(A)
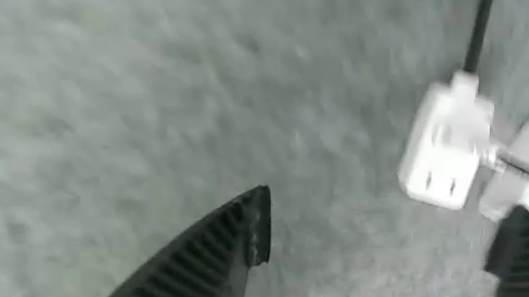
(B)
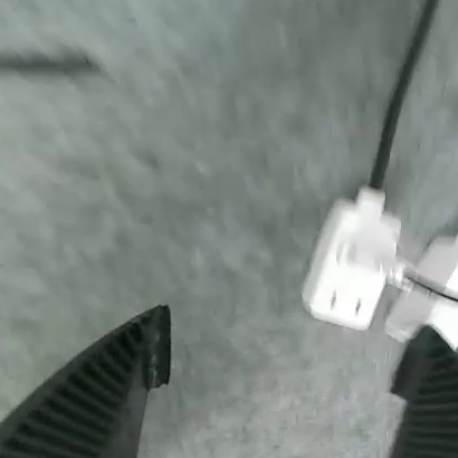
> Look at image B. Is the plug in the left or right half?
right
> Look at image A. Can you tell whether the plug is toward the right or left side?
right
